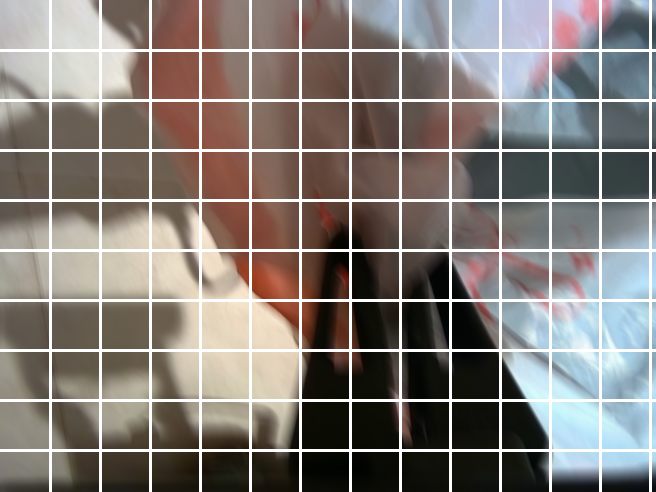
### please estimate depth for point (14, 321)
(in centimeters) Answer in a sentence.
The depth is 42.7 centimetres.

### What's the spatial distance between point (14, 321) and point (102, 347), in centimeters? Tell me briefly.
Roughly 8.2 centimetres in a straight line.

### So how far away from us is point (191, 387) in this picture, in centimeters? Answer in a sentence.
That's 47.4 centimetres.

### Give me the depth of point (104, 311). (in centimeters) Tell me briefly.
43.5 centimetres, roughly.

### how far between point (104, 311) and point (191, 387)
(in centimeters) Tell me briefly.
11.9 centimetres or so.

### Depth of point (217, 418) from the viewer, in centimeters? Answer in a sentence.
I'd estimate 49.1 centimetres.

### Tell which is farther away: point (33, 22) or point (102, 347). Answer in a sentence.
It's point (102, 347).

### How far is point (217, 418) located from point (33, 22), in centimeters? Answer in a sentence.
They're about 40.0 centimetres apart.

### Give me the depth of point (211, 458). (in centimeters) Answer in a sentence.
The depth is 50.5 centimetres.

